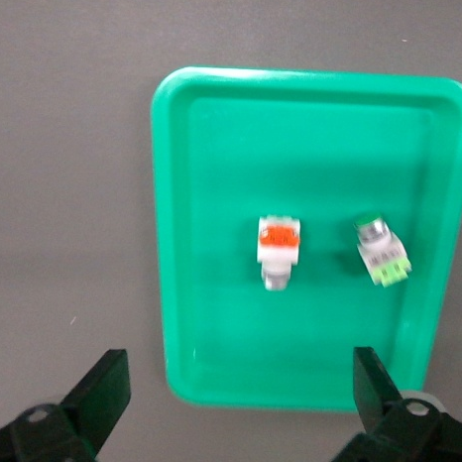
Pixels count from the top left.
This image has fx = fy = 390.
Shift needed to aim at the tray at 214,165, excluding any forward motion? (Unit: cm) Answer in JSON. Count right and down as positive. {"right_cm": -3.7, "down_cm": -10.3}
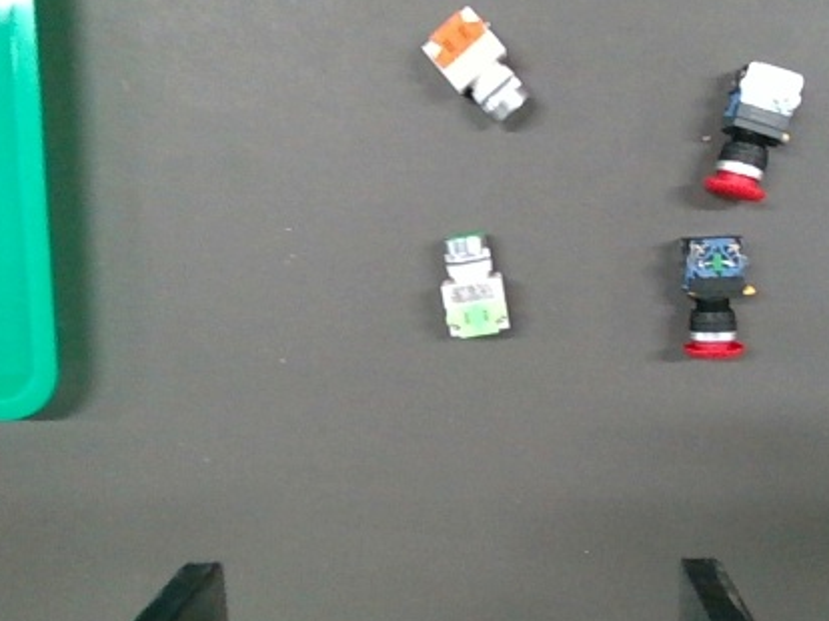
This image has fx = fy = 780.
Shift needed to aim at the green tray at 35,233, excluding any forward motion? (Unit: cm) Answer in JSON. Positive means right and down. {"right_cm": -27.4, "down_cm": -8.7}
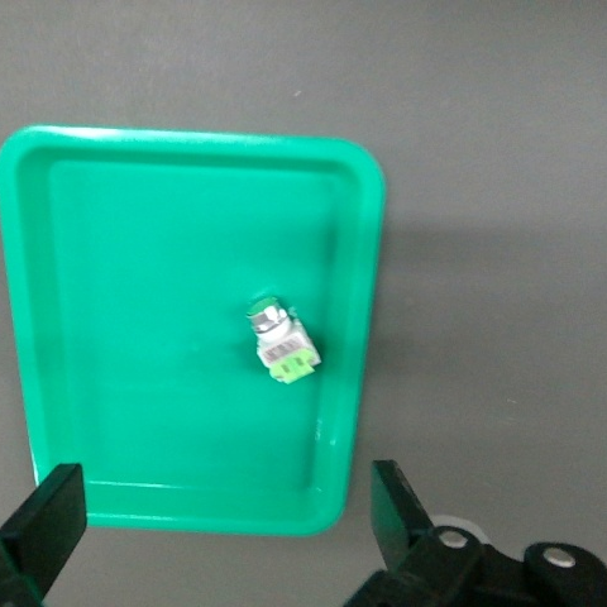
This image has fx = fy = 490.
Shift needed to aim at the tray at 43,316, excluding any forward motion? (Unit: cm) Answer in JSON. Count right and down as positive. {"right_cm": -15.6, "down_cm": -3.8}
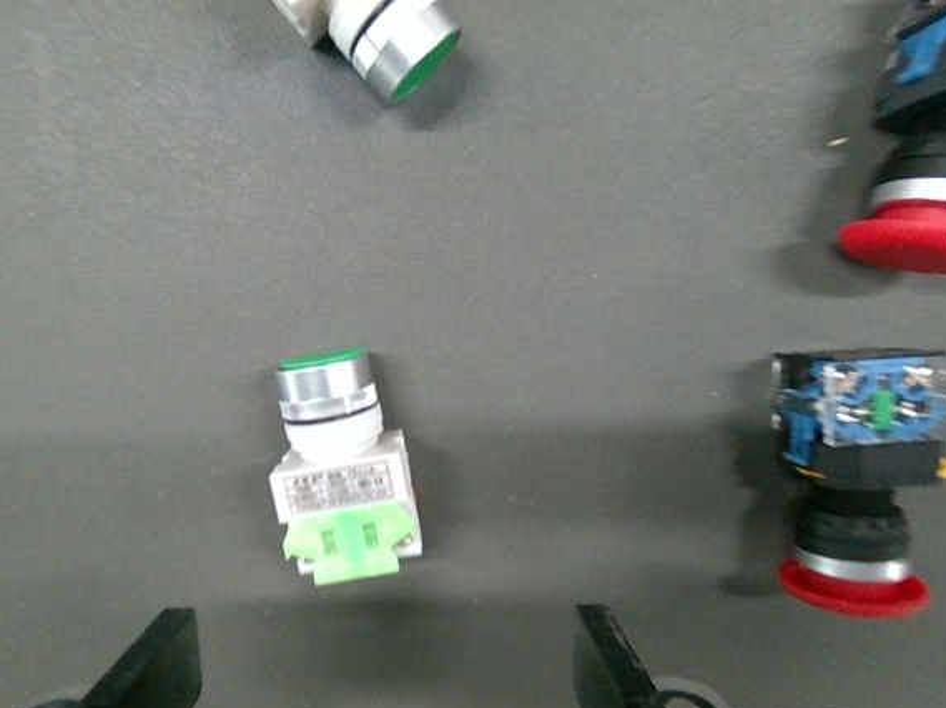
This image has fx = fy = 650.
Shift needed to aim at the button at 341,482, excluding any forward motion? (Unit: cm) Answer in JSON. Positive means right and down. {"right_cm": -1.3, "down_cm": -4.0}
